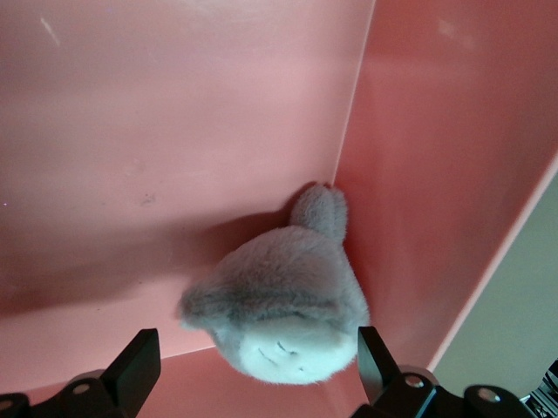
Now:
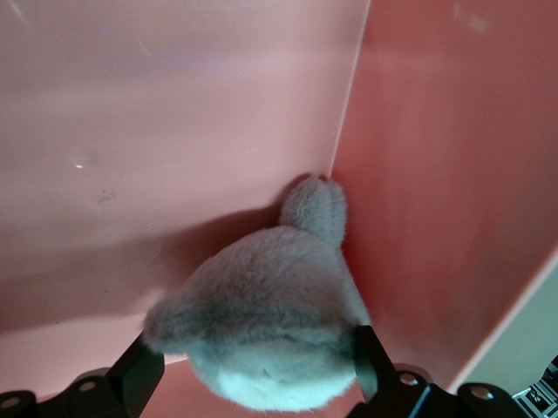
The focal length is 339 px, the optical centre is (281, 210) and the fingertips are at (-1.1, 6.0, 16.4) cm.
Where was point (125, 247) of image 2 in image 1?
[162, 243]
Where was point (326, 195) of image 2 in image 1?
[330, 200]
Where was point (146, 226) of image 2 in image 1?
[179, 225]
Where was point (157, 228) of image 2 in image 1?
[187, 227]
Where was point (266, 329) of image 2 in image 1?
[280, 306]
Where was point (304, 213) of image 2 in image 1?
[311, 215]
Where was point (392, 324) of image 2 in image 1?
[386, 309]
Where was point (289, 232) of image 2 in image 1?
[298, 230]
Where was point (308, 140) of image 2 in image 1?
[314, 152]
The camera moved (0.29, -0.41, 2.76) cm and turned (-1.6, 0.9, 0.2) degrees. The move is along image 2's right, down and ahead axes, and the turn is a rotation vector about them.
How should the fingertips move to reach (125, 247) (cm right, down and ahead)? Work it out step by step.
Same point in image 1: (162, 243)
Lens distortion: small
Without the rotation = (162, 243) rotated by (1.6, -0.9, -0.2) degrees = (156, 234)
Disparity in x = 156 − 125 = 31 px
Pixels from centre = 156 − 281 = -125 px
Depth = (focal length × move right − pixels from centre × move ahead) ÷ disparity = (339 × 0.29 − (-125) × 2.76) ÷ 31 = (98.31 − (-345)) ÷ 31 = 443.31 ÷ 31 = 14.3 cm
Right of the camera = (x − centre x) × depth ÷ focal length = (125 − 281) × 14.3 ÷ 339 = -6.6 cm
Down from the camera = (y − centre y) × depth ÷ focal length = (247 − 210) × 14.3 ÷ 339 = 1.6 cm
From the fingertips = (right, down, depth) − fingertips = (-6.6, 1.6, 14.3) − (-1.1, 6.0, 16.4) = (-5.5, -4.4, -2.1) cm
Between the fingers? no
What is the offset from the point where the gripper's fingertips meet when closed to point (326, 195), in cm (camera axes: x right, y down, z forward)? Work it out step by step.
Same point in image 1: (330, 200)
Lens distortion: small
Without the rotation = (330, 200) rotated by (1.6, -0.9, -0.2) degrees = (325, 190)
Disparity in y = 190 − 195 = -5 px, too small to triangulate
Depth ≈ 15.7 cm
Right of the camera = (x − centre x) × depth ÷ focal length = (326 − 281) × 15.7 ÷ 339 = 2.1 cm
Down from the camera = (y − centre y) × depth ÷ focal length = (195 − 210) × 15.7 ÷ 339 = -0.7 cm
From the fingertips = (right, down, depth) − fingertips = (2.1, -0.7, 15.7) − (-1.1, 6.0, 16.4) = (3.2, -6.7, -0.7) cm
Between the fingers? no
